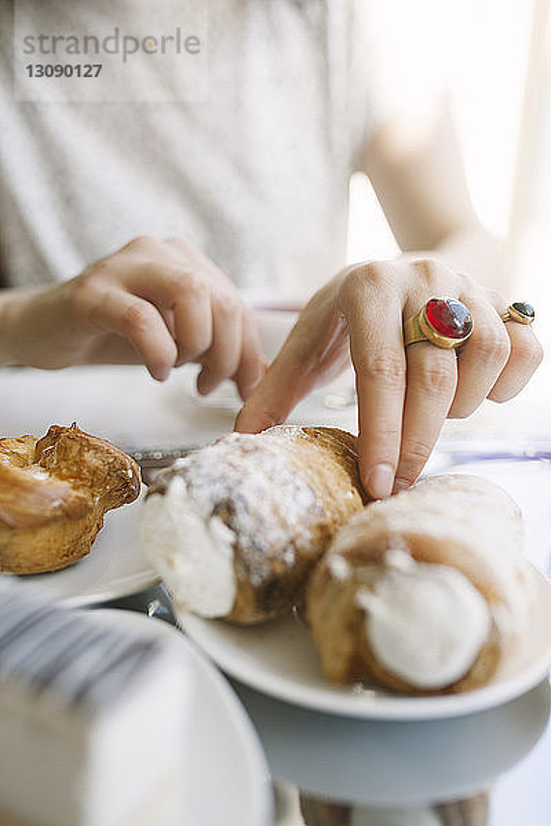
1. camera distance: the pastry at pixel [423, 588] less than the point at [408, 401]? True or false?
True
2. What distance is there between the pastry at pixel [423, 588] and the point at [408, 401]? Report lengths in cm.
13.7 centimetres
3. How far does the point at [77, 558] lie from the point of view of this shot? Report lengths in cm.
45.0 centimetres
4. distance the point at [196, 494] and the point at [70, 569]
Report lengths in cm.
8.4 centimetres
